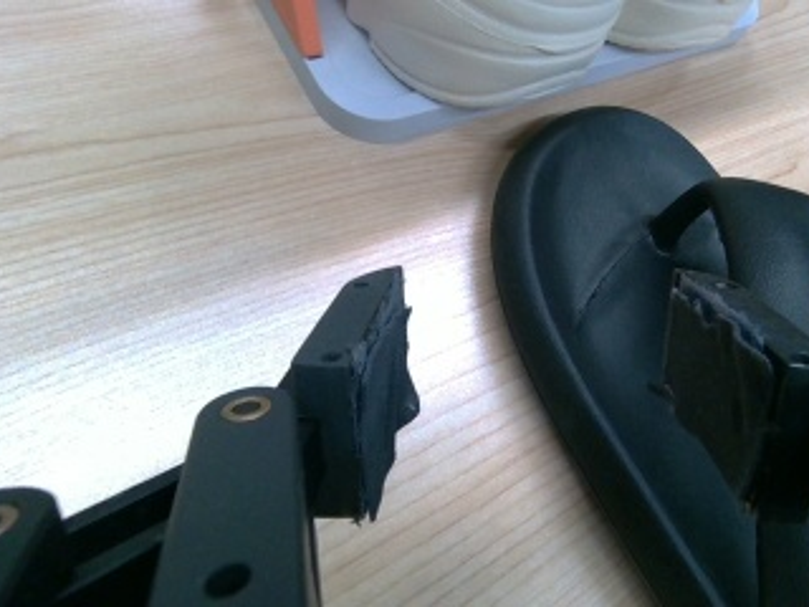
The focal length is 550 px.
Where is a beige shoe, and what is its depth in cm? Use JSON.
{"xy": [484, 54], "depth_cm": 17.0}
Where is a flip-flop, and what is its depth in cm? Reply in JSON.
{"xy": [595, 239], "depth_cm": 18.7}
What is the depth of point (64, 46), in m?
0.170
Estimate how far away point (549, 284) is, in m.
0.171
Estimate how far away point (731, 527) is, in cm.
15.1
